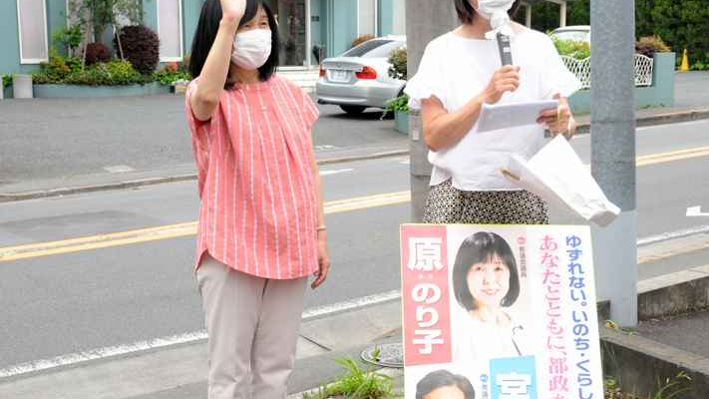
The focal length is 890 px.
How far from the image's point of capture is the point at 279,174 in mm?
3190

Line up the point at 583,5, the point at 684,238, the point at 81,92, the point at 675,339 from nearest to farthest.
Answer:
1. the point at 675,339
2. the point at 684,238
3. the point at 81,92
4. the point at 583,5

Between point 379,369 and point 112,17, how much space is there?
68.4 ft

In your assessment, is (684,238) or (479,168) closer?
(479,168)

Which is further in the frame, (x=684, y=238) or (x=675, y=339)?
(x=684, y=238)

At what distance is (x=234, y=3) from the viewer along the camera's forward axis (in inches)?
116

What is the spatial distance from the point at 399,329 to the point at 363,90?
39.9 feet

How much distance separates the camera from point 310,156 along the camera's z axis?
3.38m

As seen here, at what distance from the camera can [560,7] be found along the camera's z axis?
33.4m

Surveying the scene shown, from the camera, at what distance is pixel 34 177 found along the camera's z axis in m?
12.3

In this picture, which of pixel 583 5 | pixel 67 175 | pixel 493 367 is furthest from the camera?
pixel 583 5

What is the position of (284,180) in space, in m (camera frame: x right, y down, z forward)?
(-0.25, -0.07, 3.20)

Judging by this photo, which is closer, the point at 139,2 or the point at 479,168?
the point at 479,168

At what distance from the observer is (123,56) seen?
24.2 metres

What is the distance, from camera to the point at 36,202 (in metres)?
10.6

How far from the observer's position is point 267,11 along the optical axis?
126 inches

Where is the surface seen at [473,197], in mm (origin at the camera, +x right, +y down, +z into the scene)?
(410, -9, 3081)

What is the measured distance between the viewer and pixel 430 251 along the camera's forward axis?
297cm

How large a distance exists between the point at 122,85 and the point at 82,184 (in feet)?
41.1

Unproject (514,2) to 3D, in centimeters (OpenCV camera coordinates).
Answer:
(53, -66, 296)

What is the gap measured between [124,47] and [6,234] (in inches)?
651

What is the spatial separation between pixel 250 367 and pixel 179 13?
949 inches

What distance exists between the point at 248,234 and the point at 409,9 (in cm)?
199
